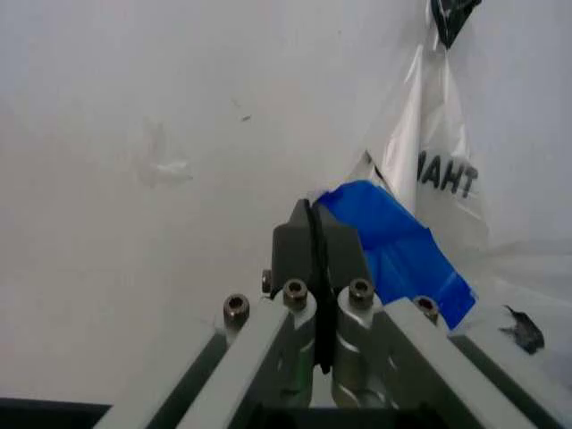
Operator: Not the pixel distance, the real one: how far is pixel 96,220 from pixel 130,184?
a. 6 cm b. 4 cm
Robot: a. 6 cm
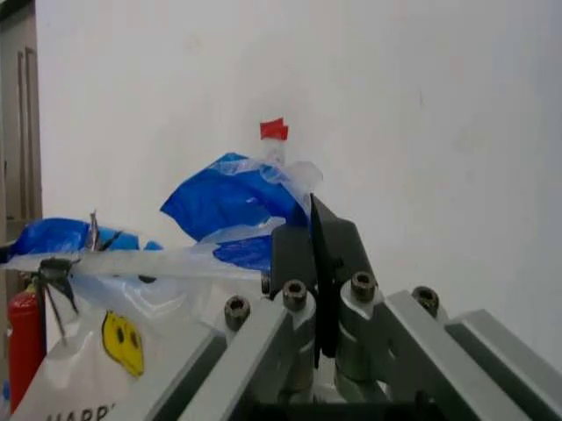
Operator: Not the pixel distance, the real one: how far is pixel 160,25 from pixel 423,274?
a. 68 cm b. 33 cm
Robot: a. 68 cm
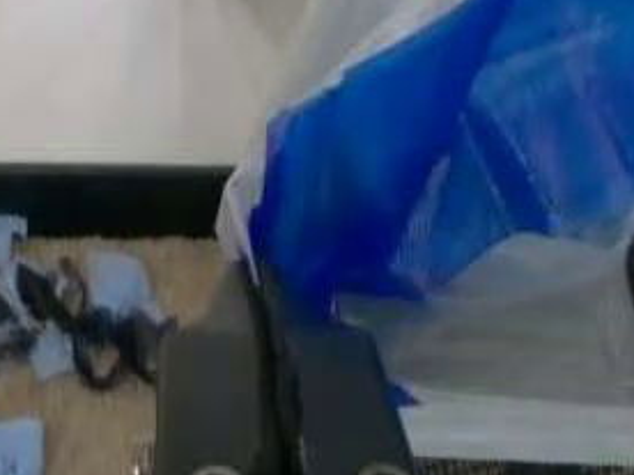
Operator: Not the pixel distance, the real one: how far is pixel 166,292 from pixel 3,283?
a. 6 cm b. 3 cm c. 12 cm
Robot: c. 12 cm
